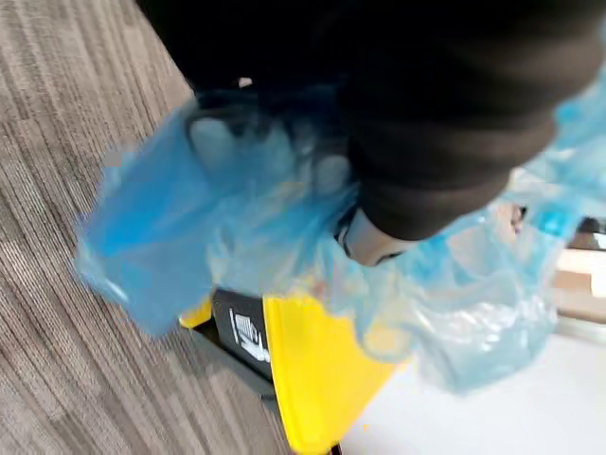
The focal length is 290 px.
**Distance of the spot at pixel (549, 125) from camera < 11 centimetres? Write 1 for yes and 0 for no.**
1

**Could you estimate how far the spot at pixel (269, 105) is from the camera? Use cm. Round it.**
9 centimetres

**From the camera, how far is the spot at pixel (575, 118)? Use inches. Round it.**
4 inches

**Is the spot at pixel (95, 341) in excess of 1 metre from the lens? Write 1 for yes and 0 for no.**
0

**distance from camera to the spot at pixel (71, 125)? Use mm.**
508 millimetres

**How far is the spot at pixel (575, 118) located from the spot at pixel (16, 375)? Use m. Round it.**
0.76 metres

